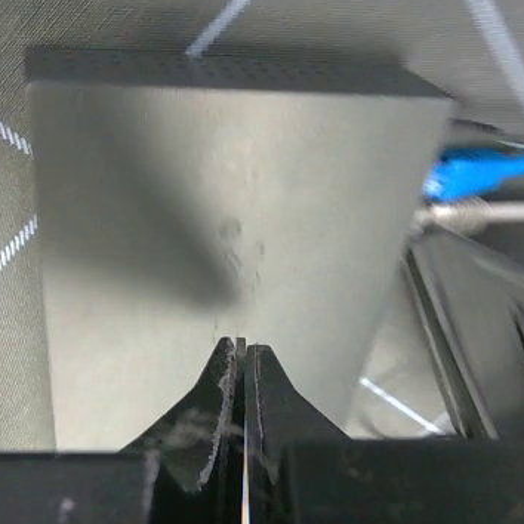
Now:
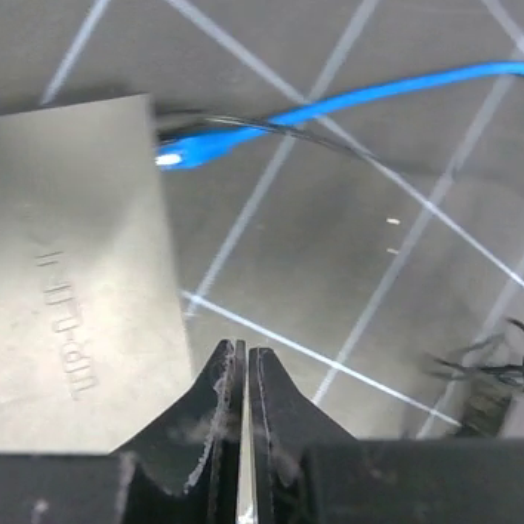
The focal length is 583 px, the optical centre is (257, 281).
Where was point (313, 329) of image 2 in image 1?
[423, 389]
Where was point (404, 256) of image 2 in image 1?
out of view
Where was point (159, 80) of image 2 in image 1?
[368, 52]
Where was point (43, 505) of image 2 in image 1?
on the gripper
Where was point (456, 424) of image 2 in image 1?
out of view
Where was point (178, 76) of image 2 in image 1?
[397, 52]
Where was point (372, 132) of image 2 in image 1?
out of view
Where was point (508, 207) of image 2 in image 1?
out of view
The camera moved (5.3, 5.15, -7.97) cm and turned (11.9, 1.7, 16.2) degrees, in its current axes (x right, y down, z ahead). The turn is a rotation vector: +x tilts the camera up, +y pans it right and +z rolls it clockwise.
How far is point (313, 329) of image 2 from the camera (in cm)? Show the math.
In image 1: (423, 389)
Lens distortion: small
Corrected for the turn = (423, 389) rotated by (-11.9, -1.7, -16.2) degrees = (455, 466)
Parallax in x = 455 - 313 = 142 px
Pixels from centre = 455 - 257 = 198 px
Depth = (focal length × move right - pixels from centre × move ahead) / parallax = (583 × 5.3 - 198 × (-7.97)) / 142 = (3089.9 - (-1578.06)) / 142 = 4667.96 / 142 = 32.9 cm
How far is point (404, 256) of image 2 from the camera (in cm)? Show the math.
In image 1: out of view, so can't triangulate
Depth by eye ≈ 34.3 cm
